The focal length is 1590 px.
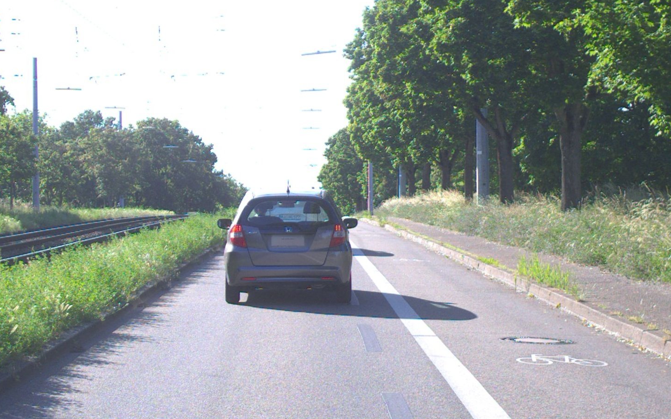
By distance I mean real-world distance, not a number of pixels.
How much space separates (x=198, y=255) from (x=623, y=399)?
61.3 ft

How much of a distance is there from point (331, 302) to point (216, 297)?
187 centimetres

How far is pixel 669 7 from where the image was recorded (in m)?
27.0

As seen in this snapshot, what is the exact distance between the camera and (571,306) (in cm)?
2094

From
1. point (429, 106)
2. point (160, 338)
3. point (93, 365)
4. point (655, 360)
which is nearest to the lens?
point (93, 365)

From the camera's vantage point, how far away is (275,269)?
19.7 m

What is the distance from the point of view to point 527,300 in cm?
2177

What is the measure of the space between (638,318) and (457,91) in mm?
43778

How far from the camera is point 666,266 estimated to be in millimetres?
23305

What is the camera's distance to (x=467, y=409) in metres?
10.9

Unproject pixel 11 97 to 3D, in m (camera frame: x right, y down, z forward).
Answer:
(-15.28, -5.29, 75.00)

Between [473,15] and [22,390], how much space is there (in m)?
27.5

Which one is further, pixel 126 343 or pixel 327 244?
pixel 327 244

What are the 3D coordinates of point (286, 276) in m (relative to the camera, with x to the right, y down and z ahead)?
(-0.60, 0.82, 19.71)

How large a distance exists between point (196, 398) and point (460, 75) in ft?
126

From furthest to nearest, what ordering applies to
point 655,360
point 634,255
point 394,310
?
point 634,255 > point 394,310 > point 655,360

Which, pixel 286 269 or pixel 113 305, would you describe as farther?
pixel 286 269

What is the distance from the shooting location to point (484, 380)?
41.0 ft

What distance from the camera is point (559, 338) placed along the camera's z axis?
54.0 ft

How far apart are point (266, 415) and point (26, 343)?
2857 mm

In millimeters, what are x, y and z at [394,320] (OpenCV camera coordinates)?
(668, 1255, 17985)

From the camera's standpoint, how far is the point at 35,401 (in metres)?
11.1

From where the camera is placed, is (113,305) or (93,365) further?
(113,305)
